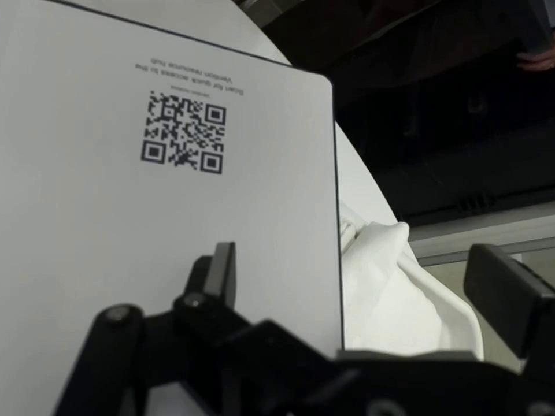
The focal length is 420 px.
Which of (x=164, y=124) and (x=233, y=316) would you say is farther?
(x=164, y=124)

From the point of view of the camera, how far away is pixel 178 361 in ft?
0.37

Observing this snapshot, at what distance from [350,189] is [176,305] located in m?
0.25

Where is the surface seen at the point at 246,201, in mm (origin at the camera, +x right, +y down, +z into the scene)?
(-15, -3, 201)

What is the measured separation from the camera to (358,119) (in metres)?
1.53

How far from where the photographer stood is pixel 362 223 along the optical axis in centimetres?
29.5

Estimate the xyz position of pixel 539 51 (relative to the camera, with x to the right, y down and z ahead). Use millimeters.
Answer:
(203, -121, 334)

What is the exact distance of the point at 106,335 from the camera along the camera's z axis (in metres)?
0.10

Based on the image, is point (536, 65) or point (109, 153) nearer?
point (109, 153)

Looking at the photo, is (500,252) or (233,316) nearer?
(233,316)

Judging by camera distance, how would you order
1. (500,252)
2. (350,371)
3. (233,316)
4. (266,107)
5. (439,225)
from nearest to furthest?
(350,371) < (233,316) < (500,252) < (266,107) < (439,225)

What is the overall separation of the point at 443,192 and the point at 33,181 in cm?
145.6

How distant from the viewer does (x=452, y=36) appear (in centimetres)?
120.9

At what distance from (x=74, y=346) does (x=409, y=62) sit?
1.38 meters

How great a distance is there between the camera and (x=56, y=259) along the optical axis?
15.9cm

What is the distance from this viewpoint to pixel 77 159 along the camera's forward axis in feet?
0.57

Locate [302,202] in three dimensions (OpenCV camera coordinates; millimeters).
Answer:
(12, -3, 215)

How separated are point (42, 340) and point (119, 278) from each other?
0.109ft

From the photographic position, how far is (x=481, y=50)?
1.23m

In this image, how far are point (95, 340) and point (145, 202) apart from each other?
9.0 centimetres

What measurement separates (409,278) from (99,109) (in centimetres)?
25.1

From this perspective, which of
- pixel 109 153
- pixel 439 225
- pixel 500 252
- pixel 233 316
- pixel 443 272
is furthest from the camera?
pixel 443 272

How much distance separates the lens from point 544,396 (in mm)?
76
